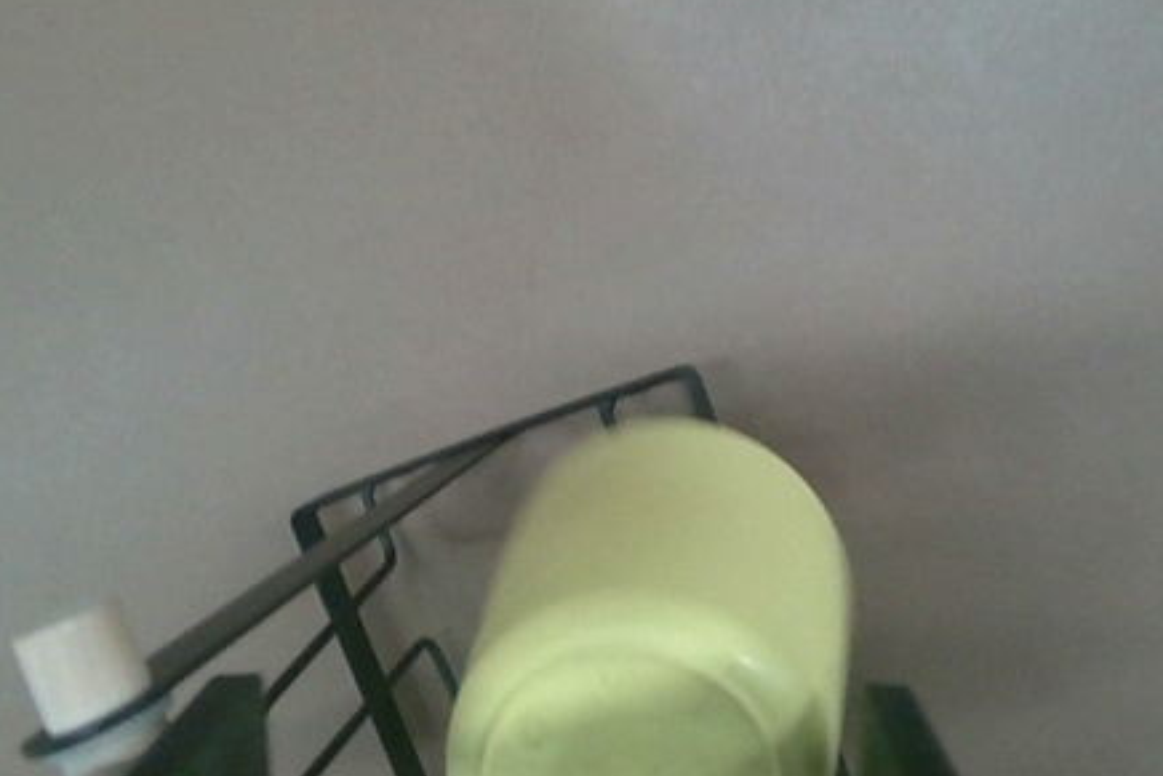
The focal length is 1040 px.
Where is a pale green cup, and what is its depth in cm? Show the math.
Location: (652, 694)
Edges: (480, 635), (835, 743)
Size in the image = sqrt((835 - 480)**2 + (743 - 635)**2) = 371 px
Real size ~ 5.1 cm
Depth = focal length * real size / size in the image = 1040 * 5.1 / 371 = 14.3 cm
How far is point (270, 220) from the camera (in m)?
0.314
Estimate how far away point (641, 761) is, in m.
0.138
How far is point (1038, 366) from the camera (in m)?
0.276
